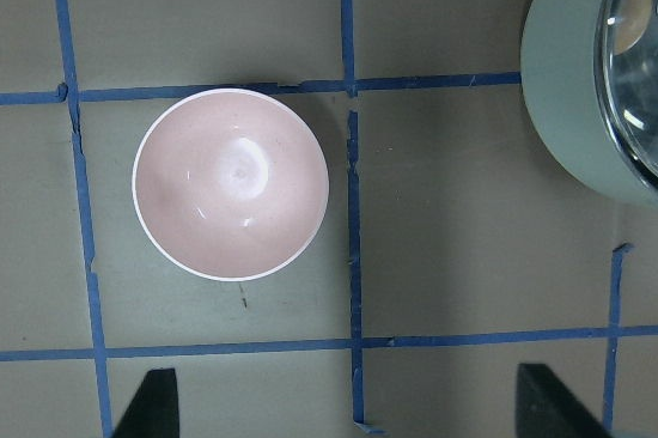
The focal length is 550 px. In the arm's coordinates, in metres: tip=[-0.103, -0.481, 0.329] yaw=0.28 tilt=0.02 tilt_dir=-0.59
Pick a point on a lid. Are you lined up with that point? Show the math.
Lid: pixel (638, 42)
Going straight down, the gripper lands at: (314, 211)
Error right in the picture ≈ 0.251 m
Error up in the picture ≈ 0.127 m
Picture right, in the arm's axes = (cos(yaw), sin(yaw)) = (cos(0.28), sin(0.28)) = (0.961, 0.276)
Picture up, in the arm's axes = (-sin(yaw), cos(yaw)) = (-0.276, 0.961)
Move = error right × picture right + error up × picture up = 0.251 × (0.961, 0.276) + 0.127 × (-0.276, 0.961) = (0.206, 0.191) m
New position = tip + move = (-0.103, -0.481) + (0.206, 0.191) = (0.103, -0.290) m
Length of the move = √(0.206² + 0.191²) = 0.281 m
Lined up (within 0.02 m)? 0.281 ≥ 0.02, so no
